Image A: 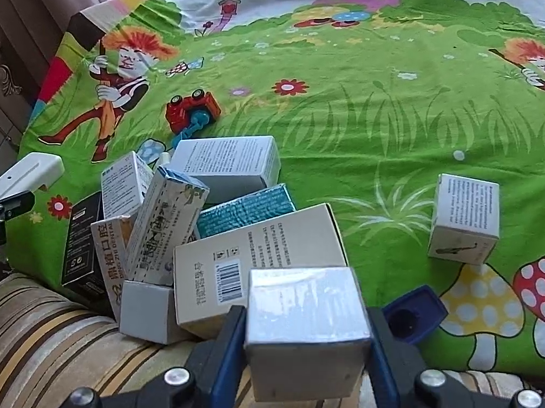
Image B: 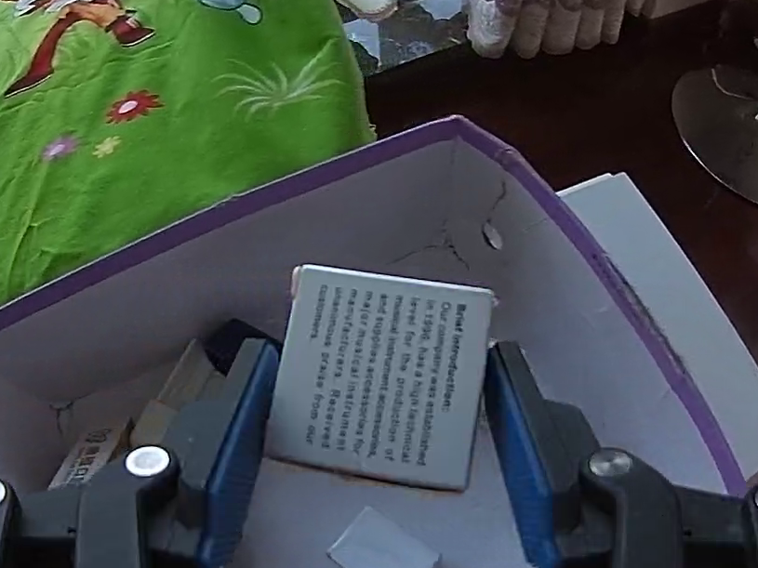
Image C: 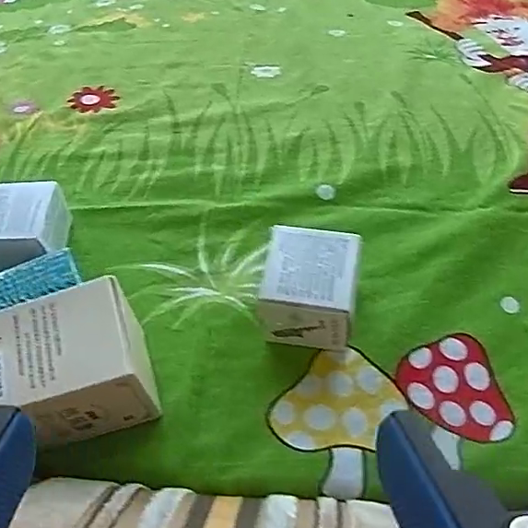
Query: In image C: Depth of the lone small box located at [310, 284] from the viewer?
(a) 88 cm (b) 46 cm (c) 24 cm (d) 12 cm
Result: (c) 24 cm
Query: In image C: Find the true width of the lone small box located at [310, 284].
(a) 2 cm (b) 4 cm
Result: (b) 4 cm
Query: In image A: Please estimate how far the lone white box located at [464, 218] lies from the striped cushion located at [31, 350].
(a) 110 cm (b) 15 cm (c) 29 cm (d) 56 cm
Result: (c) 29 cm
